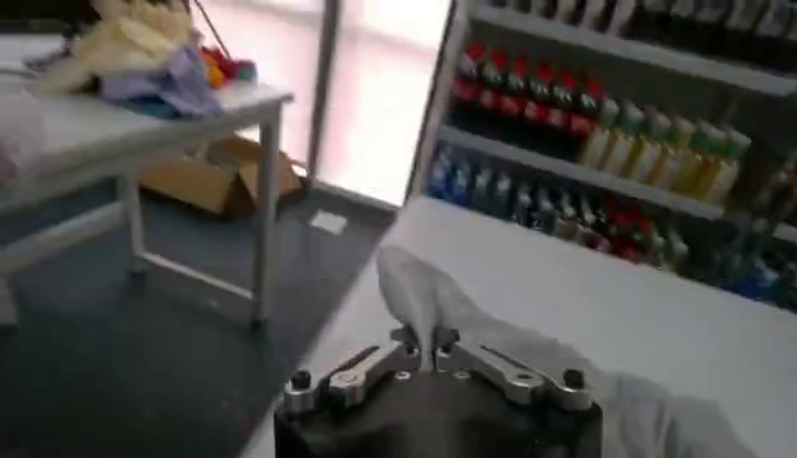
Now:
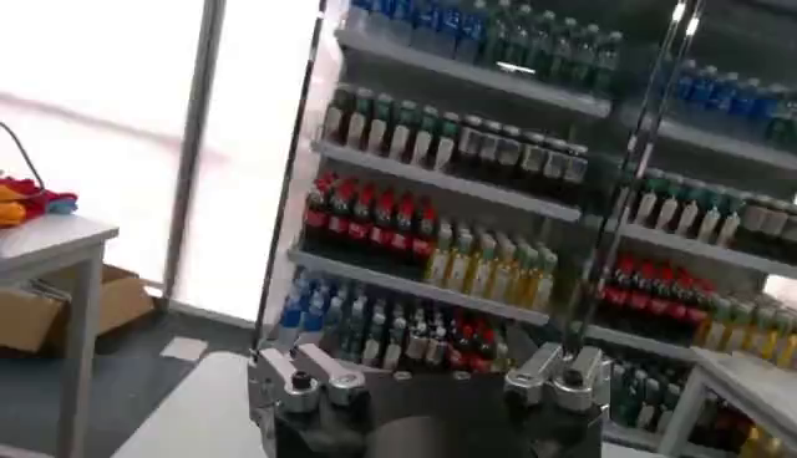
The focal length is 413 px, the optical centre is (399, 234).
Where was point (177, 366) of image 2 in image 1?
[322, 235]
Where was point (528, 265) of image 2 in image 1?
[708, 149]
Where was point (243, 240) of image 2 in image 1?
[379, 122]
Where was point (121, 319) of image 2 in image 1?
[276, 191]
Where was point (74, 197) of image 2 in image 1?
[252, 64]
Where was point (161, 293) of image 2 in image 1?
[305, 172]
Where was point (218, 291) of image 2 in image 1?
[355, 172]
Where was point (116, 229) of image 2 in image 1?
[291, 95]
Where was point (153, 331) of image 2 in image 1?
[300, 206]
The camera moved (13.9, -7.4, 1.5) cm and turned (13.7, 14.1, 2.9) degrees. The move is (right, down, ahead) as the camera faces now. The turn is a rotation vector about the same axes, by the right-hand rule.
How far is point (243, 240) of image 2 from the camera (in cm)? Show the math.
Same point in image 1: (379, 122)
Lens distortion: small
Corrected for the turn = (379, 122) rotated by (-13.7, -14.1, -2.9) degrees = (273, 225)
Shift in x = 273 - 243 = 30 px
Pixels from centre = 273 - 399 = -126 px
Depth = (focal length × move right - pixels from centre × move ahead) / shift = (413 × 13.9 - (-126) × 1.5) / 30 = (5740.7 - (-189)) / 30 = 5929.7 / 30 = 197.7 cm
